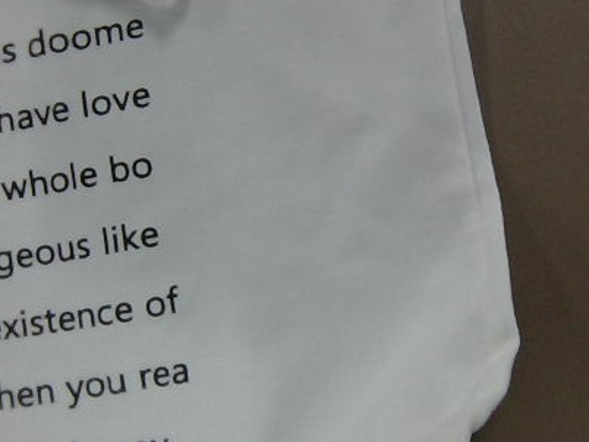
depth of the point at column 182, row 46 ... 0.22 metres
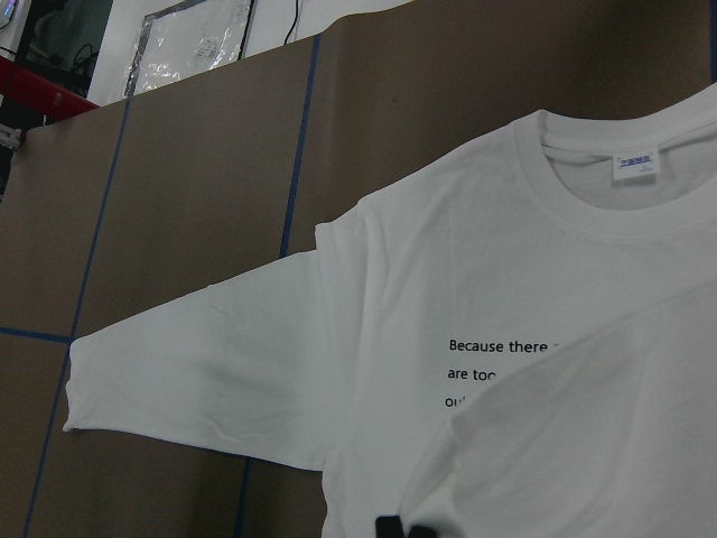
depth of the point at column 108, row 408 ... 0.67 metres
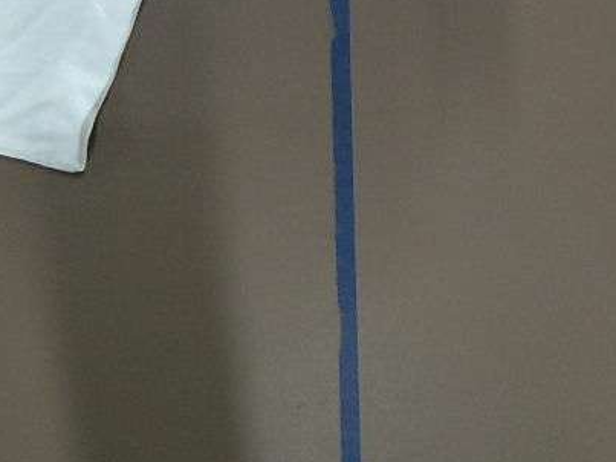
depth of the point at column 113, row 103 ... 0.36 metres
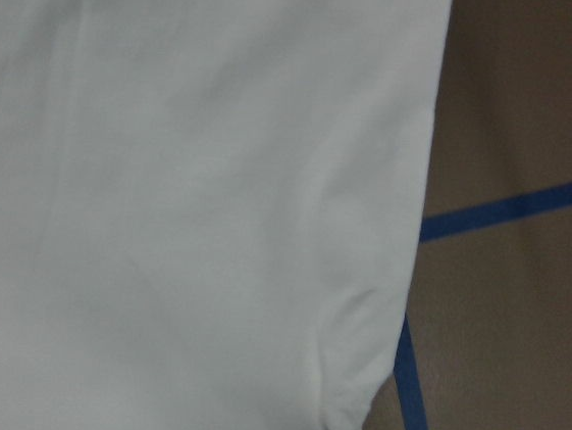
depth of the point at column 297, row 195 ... 0.18 metres
